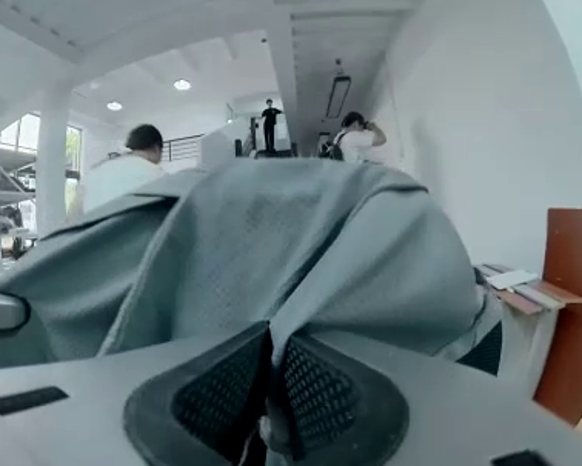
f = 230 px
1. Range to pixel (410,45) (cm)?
About 165.1 cm.
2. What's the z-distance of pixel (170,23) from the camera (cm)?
Roughly 137.5 cm from the viewpoint.
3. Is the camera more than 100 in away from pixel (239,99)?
Yes.
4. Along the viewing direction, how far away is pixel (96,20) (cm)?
Close to 112.1 cm.
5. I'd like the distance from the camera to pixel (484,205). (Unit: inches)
49.0 in, roughly.
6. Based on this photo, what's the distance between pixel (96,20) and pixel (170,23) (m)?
Somewhere around 0.720 m.
